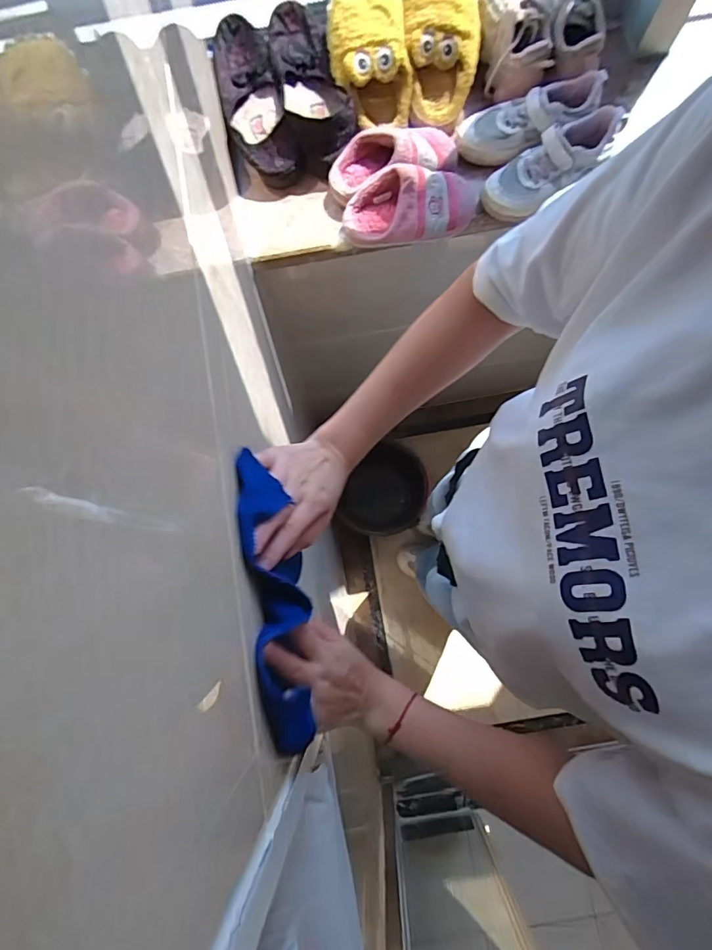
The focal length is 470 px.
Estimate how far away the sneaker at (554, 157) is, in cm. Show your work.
Edge pixels: (486, 213), (623, 108)
Real size across the view ≈ 22.9 cm
Apparent size = √((623 − 486)² + (213 − 108)²) = 173 px
Depth = focal length × real size ÷ apparent size = 470 × 22.9 ÷ 173 = 62.2 cm
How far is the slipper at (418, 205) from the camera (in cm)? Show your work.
Edge pixels: (343, 212), (479, 200)
Real size across the view ≈ 18.6 cm
Apparent size = √((479 − 343)² + (212 − 200)²) = 137 px
Depth = focal length × real size ÷ apparent size = 470 × 18.6 ÷ 137 = 63.8 cm
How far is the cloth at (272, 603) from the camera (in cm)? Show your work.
Edge pixels: (247, 448), (286, 758)
Real size across the view ≈ 24.0 cm
Apparent size = √((286 − 247)² + (758 − 448)²) = 312 px
Depth = focal length × real size ÷ apparent size = 470 × 24.0 ÷ 312 = 36.2 cm
